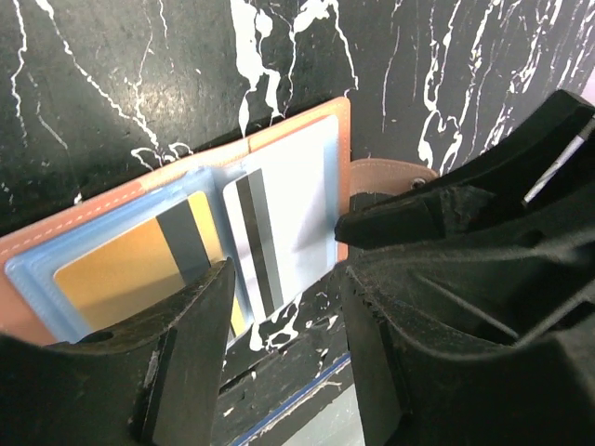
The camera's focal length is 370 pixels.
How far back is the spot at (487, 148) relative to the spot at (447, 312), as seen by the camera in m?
0.167

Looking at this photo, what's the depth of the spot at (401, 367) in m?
0.070

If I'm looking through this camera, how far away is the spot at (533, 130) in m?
0.160

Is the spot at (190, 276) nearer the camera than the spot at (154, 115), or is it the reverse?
spot at (154, 115)

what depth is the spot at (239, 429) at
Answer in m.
0.254

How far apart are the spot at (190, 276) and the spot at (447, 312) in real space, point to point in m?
0.114

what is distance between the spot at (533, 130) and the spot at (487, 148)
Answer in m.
0.187

